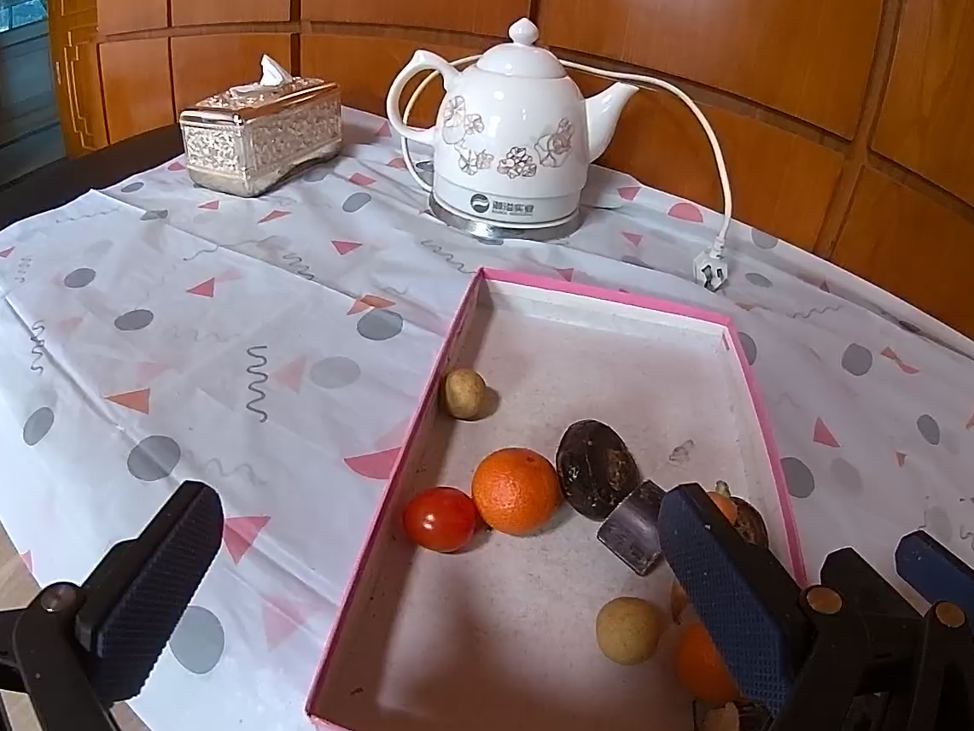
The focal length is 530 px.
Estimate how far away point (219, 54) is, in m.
0.77
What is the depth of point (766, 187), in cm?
46.3
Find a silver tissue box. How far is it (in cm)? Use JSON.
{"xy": [260, 137], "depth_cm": 49.3}
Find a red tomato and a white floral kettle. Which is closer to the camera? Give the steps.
Red tomato: pixel (440, 518), depth ≈ 20.1 cm
White floral kettle: pixel (507, 137), depth ≈ 41.1 cm
Comparison: 20.1 < 41.1
Closer: red tomato
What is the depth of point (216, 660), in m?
0.16
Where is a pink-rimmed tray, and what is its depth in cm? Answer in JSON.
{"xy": [476, 331], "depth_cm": 34.0}
